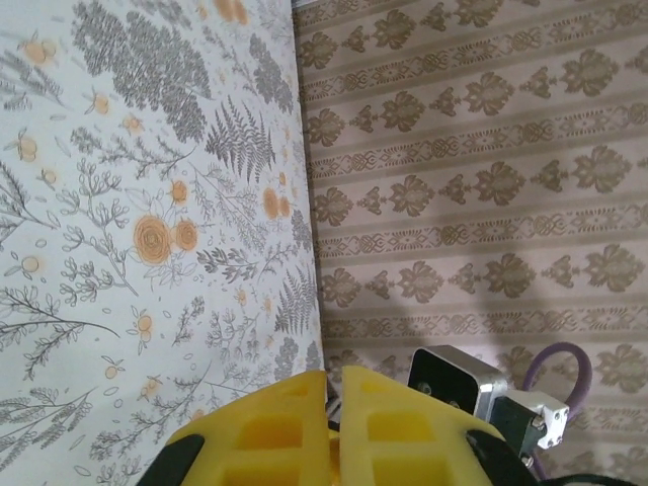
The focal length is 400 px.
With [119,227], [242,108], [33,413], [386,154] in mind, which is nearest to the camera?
[33,413]

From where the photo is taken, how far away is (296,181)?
60.1cm

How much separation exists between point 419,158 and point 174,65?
0.405 metres

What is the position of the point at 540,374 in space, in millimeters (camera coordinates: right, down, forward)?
(318, 195, 584)

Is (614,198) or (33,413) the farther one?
(614,198)

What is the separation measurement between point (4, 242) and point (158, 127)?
0.523 feet

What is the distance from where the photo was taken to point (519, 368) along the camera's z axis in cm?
59.1

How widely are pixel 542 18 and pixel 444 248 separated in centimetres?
37.2

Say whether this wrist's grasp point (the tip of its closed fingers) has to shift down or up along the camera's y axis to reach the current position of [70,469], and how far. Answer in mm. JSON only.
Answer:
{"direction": "down", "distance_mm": 100}

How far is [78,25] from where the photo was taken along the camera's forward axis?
0.268 metres

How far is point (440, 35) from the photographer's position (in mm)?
632

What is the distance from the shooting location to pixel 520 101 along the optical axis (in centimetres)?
59.2

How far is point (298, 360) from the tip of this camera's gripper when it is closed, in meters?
0.471

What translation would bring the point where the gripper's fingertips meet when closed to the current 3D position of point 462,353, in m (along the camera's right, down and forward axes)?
(0.068, 0.022, 0.109)

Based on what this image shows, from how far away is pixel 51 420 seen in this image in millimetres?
225

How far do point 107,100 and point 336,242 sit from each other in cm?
45.0

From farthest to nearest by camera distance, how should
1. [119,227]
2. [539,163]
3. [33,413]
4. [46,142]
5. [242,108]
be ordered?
[539,163], [242,108], [119,227], [46,142], [33,413]

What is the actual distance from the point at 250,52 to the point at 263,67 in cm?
3.4

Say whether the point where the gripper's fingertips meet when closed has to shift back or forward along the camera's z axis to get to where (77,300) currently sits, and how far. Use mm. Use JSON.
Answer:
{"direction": "forward", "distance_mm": 155}

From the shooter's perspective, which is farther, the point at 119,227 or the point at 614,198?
the point at 614,198

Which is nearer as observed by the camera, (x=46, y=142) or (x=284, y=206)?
(x=46, y=142)

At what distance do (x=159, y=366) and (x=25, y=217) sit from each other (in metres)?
0.145

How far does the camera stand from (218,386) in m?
0.374

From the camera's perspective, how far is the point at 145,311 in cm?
29.9

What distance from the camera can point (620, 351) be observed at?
551 mm

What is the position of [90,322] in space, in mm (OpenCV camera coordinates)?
(-154, 51, 255)

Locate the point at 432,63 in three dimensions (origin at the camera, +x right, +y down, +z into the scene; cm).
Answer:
(17.1, -29.3, 63.6)
